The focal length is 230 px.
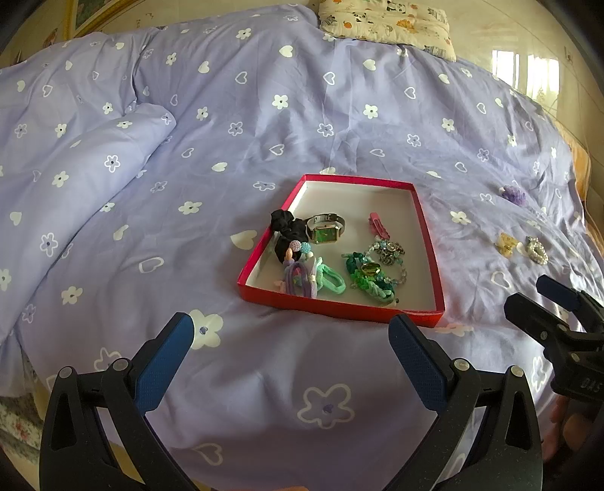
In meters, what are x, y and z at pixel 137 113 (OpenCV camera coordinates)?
(-0.479, -0.421, 0.516)

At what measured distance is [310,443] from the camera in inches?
4.87

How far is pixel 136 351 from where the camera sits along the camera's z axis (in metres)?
0.184

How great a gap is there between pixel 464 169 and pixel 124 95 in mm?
1086

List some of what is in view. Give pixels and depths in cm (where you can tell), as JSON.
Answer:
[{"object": "watch", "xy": [325, 230], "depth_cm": 30.8}, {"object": "red tray", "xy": [425, 226], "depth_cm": 28.3}, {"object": "lilac duvet", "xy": [227, 151], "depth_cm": 53.3}, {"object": "yellow clip", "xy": [507, 243]}]

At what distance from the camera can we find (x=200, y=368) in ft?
0.565

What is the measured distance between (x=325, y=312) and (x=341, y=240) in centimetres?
13.1

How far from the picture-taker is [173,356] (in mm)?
80

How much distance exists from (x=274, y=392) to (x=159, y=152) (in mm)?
672

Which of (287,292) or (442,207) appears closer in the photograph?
(287,292)

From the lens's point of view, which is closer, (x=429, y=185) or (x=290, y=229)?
(x=290, y=229)

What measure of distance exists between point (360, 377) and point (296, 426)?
6.0 centimetres

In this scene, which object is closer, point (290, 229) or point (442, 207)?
point (290, 229)

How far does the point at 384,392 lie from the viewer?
0.452ft

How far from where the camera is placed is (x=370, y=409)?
0.131 metres

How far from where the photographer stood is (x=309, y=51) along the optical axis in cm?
44.5

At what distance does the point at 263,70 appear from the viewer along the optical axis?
48.1 centimetres

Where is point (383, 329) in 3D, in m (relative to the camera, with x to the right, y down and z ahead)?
(0.080, 0.070, 0.183)
